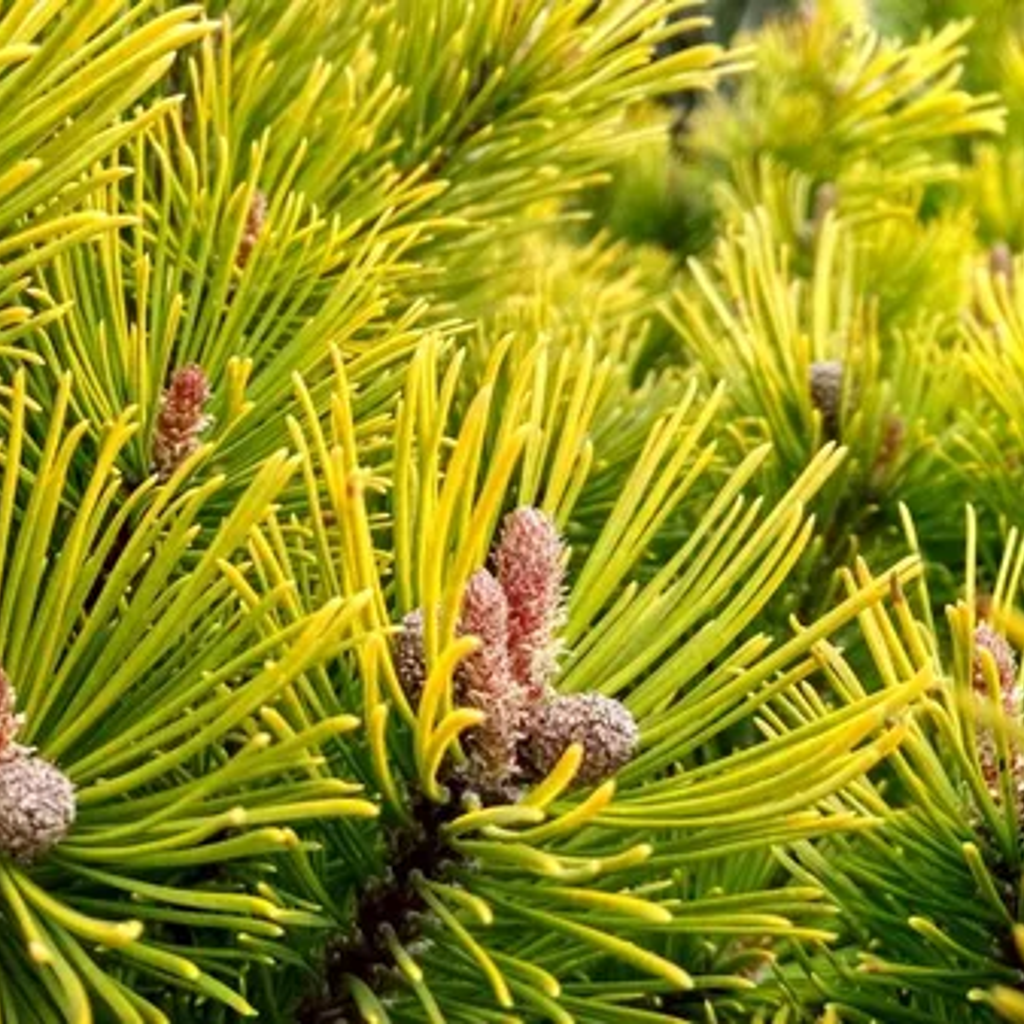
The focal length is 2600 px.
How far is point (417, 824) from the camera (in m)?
0.284
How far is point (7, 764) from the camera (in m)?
0.265
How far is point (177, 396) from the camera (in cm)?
33.4
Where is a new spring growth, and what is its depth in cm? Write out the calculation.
Position in the image: (521, 666)
Edge pixels: (502, 521), (545, 773)
Size in the image = sqrt((545 - 502)**2 + (773 - 521)**2) = 256 px
Actual size ~ 2.8 cm
Depth = focal length * actual size / size in the image = 2600 * 2.8 / 256 = 28.4 cm
